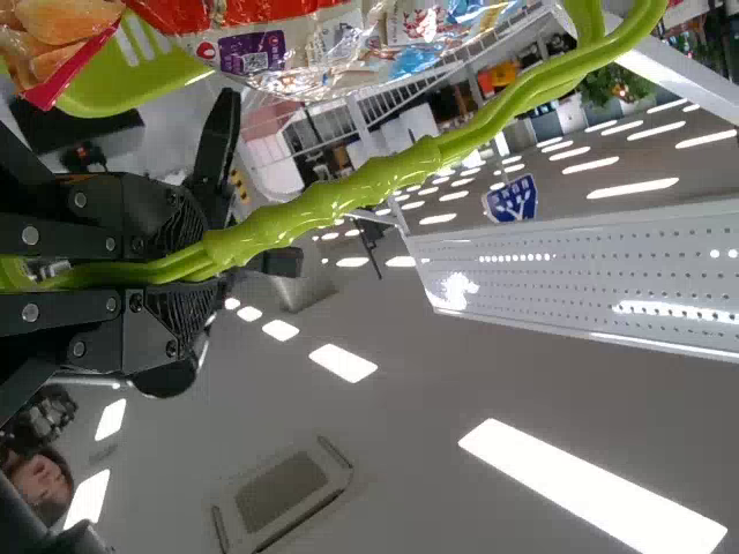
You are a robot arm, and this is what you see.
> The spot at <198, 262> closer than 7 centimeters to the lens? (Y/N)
N.
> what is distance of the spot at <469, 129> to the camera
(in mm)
~168 millimeters.
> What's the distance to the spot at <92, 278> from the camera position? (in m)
~0.146 meters.
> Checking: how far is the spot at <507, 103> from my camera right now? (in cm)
~16.4 centimeters.
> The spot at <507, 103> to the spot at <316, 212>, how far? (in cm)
~8.0 centimeters.
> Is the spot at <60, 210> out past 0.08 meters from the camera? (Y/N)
Y.
